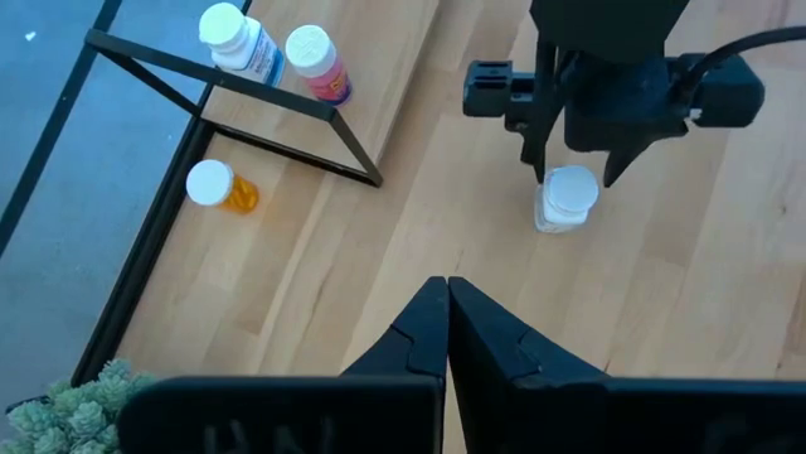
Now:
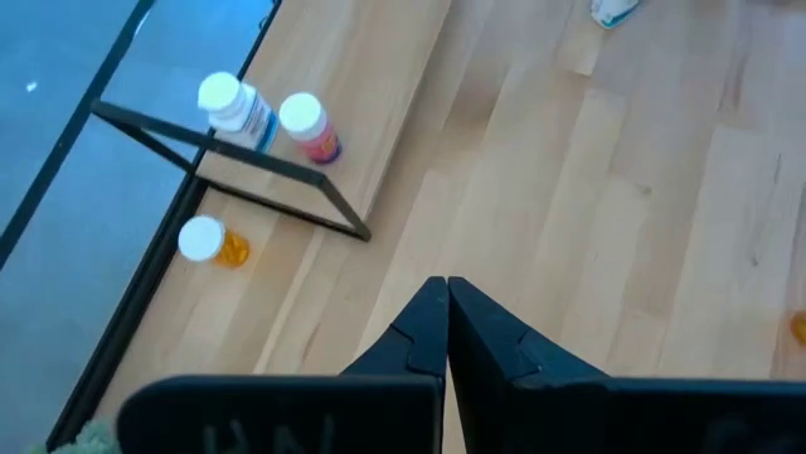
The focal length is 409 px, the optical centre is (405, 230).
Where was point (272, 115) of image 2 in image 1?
[278, 51]
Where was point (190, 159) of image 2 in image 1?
[196, 100]
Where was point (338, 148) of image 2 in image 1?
[347, 87]
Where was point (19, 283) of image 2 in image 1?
[36, 235]
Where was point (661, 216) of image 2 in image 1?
[687, 162]
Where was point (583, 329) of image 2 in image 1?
[599, 277]
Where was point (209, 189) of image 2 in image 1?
[216, 134]
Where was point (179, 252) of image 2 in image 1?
[188, 197]
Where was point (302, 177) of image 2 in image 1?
[313, 112]
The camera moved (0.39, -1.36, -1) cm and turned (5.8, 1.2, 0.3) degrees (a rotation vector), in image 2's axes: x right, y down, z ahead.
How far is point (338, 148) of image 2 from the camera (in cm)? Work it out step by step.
Same point in image 1: (347, 87)
Lens distortion: small
With the camera's turn undone = (347, 87) rotated by (-5.8, -1.2, -0.3) degrees = (339, 132)
Shift in y = 132 - 148 = -16 px
Pixels from centre = 132 - 230 = -98 px
Depth = (focal length * move down - pixels from centre * move ahead) / shift = (409 * (-1.36) - (-98) * (-1)) / (-16) = (-556.24 - 98) / (-16) = -654.24 / (-16) = 40.9 cm
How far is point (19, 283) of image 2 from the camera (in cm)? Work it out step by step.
Same point in image 1: (36, 235)
Lens distortion: small
With the camera's turn undone = (36, 235) rotated by (-5.8, -1.2, -0.3) degrees = (18, 279)
Shift in y = 279 - 283 = -4 px, too small to triangulate
Depth: about 133.6 cm
